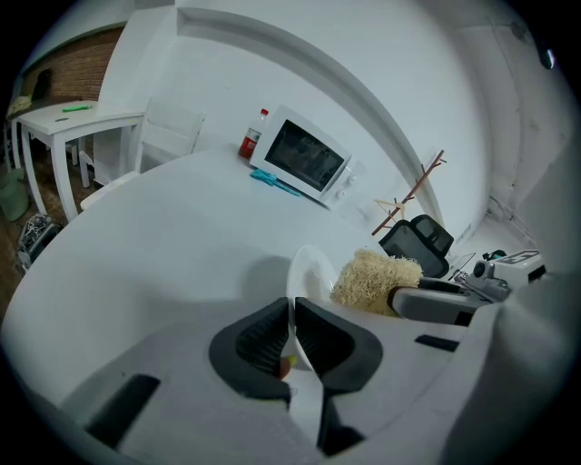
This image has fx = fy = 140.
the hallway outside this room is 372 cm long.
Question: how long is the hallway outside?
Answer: 372 cm

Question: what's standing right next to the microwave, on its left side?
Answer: a bottle with a red cap

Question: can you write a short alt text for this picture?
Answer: a fisheye view of a black gripper holding a white plate over a white table, with another gripper holding a tan sponge-like scrubber.

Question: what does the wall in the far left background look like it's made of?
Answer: it looks like it's made of brown brick.

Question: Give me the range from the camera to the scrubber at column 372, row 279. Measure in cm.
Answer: 11.4 cm

